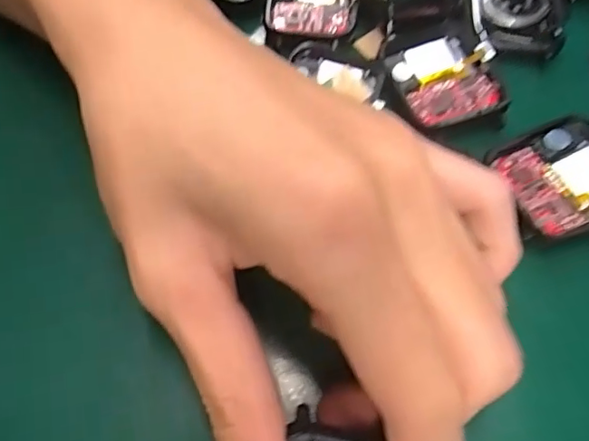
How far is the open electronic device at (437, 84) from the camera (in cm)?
19.5
